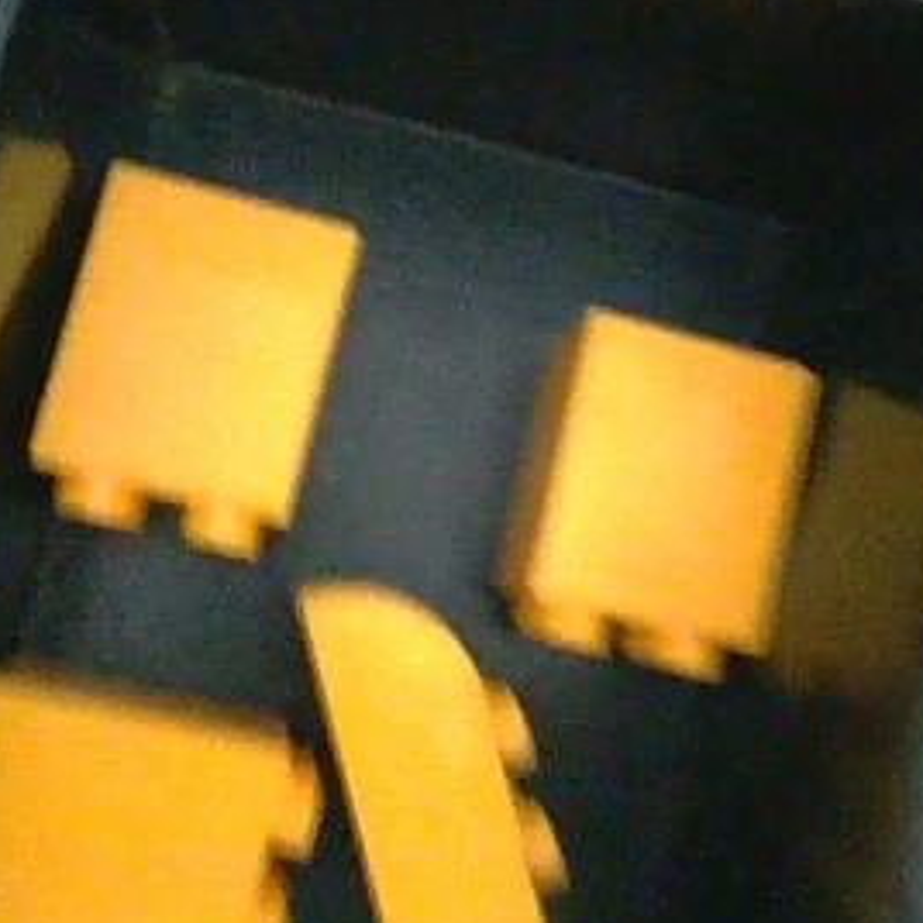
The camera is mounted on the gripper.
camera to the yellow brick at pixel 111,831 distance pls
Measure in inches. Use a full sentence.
Looking through the camera, the yellow brick at pixel 111,831 is about 6.2 in away.

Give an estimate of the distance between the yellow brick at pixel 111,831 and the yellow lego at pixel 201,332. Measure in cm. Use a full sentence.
The direct distance between the yellow brick at pixel 111,831 and the yellow lego at pixel 201,332 works out to 6.1 cm.

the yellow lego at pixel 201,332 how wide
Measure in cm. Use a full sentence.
The yellow lego at pixel 201,332 measures 3.2 cm across.

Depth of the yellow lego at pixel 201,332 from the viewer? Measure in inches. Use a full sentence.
The range from the camera to the yellow lego at pixel 201,332 is 6.6 in.

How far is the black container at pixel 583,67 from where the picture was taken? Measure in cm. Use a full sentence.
From the viewpoint of this photo, the black container at pixel 583,67 is 17.9 cm away.

